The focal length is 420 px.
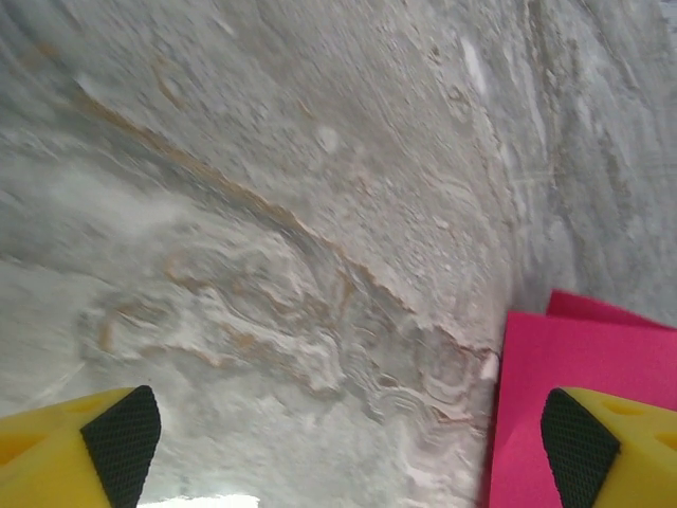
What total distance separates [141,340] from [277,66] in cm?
10.5

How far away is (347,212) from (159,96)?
0.08 meters

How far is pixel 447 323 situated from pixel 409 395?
44mm

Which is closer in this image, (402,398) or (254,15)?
(254,15)

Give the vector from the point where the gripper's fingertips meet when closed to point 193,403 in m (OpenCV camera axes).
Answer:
(-0.052, 0.015, 0.045)

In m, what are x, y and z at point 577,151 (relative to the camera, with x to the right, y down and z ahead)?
(0.182, -0.080, 0.322)

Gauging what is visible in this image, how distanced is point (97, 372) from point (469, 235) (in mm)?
189

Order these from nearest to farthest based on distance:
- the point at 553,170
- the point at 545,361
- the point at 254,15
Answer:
the point at 254,15 < the point at 545,361 < the point at 553,170

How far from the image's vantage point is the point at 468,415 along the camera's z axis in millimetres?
246

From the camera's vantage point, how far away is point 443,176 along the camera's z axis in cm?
21.6

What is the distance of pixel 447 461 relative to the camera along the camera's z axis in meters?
0.24

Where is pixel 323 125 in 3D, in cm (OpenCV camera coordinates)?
(-0.8, -5.1, 16.5)

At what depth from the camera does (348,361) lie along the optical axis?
182mm

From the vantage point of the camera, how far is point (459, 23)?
21.7 centimetres

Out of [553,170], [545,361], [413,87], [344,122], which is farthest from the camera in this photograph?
[553,170]

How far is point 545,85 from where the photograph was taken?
0.924 feet

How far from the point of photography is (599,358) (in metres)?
0.25

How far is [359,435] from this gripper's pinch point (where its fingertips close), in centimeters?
10.7

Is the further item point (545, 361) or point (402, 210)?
point (545, 361)

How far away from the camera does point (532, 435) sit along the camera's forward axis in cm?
25.6

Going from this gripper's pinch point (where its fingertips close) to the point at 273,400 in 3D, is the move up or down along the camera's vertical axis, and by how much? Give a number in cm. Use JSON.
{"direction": "down", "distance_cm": 2.1}

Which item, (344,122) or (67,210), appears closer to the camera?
(67,210)

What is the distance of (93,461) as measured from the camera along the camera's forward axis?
7.2 cm

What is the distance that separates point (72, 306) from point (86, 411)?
4.8cm

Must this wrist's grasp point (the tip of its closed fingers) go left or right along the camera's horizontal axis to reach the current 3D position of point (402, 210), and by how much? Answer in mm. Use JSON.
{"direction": "right", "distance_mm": 27}

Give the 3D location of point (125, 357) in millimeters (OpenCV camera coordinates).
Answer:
(-66, 31, 124)
